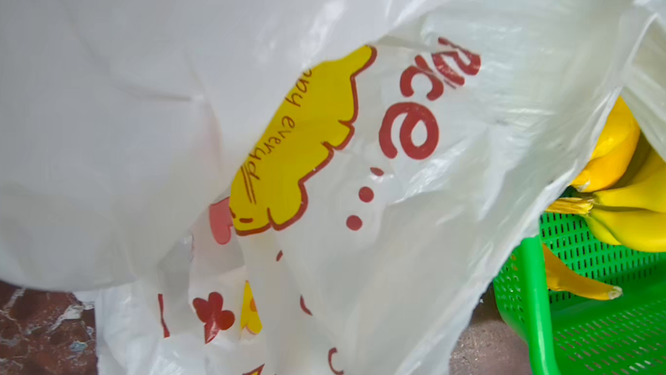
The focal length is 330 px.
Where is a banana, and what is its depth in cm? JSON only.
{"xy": [647, 231], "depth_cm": 23.8}
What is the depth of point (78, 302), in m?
0.23
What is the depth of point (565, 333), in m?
0.29
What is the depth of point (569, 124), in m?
0.12
